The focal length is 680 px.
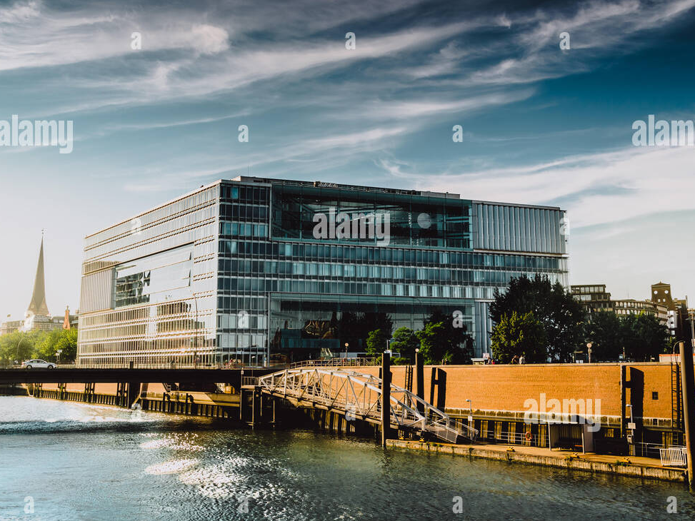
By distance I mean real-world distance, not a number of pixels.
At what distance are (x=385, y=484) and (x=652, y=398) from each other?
2060 cm

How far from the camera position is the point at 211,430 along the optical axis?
7953 centimetres

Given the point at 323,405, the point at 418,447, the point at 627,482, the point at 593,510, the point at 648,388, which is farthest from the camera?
the point at 323,405

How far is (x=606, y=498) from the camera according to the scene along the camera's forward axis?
122ft

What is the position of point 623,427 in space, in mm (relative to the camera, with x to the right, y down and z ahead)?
(19958, 12098, 49071)

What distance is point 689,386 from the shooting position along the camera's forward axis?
130ft

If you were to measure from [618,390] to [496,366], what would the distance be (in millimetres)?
13911

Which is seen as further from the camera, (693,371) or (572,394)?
(572,394)

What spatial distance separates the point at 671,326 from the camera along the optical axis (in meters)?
35.1

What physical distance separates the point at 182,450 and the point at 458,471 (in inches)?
1054

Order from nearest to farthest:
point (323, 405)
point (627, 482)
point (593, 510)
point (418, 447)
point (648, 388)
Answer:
point (593, 510), point (627, 482), point (648, 388), point (418, 447), point (323, 405)

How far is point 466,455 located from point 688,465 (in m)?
17.6

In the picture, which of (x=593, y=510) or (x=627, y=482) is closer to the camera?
(x=593, y=510)

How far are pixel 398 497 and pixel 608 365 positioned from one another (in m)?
21.8

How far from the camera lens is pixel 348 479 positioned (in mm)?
44905

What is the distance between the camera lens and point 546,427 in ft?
178

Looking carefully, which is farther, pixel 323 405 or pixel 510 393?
pixel 323 405

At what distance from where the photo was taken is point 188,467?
51.2 metres

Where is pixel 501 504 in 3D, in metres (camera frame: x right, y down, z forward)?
(8.21, 13.09, 36.39)

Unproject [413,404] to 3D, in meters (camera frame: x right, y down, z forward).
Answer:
(6.71, 14.69, 69.46)

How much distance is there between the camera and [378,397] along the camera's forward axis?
69106mm

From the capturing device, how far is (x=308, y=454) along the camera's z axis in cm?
5749

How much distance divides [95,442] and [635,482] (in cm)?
5049
